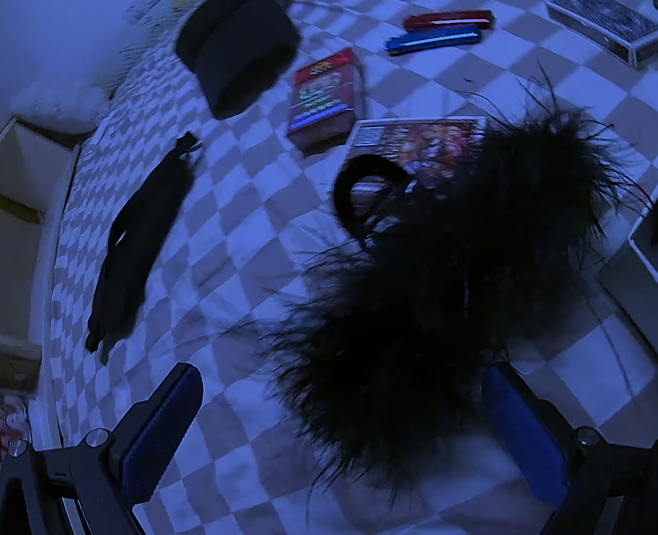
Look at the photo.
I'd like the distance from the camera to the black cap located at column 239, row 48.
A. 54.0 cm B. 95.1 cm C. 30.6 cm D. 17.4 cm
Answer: C
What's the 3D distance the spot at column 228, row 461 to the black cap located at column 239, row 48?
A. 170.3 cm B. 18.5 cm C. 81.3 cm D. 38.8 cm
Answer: D
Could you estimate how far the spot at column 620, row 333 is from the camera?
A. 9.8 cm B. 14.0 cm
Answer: A
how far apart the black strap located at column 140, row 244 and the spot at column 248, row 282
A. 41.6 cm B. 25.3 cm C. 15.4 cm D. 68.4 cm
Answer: C
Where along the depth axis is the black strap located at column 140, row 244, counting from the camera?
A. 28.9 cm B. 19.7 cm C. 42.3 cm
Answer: A
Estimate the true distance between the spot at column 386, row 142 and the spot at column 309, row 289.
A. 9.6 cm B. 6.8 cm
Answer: A
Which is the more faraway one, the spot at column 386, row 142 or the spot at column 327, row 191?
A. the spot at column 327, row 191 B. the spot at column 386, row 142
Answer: A
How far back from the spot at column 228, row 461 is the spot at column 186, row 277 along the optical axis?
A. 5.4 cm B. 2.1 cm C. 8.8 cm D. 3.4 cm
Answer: C
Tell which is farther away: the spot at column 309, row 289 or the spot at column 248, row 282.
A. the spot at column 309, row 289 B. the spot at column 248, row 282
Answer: B
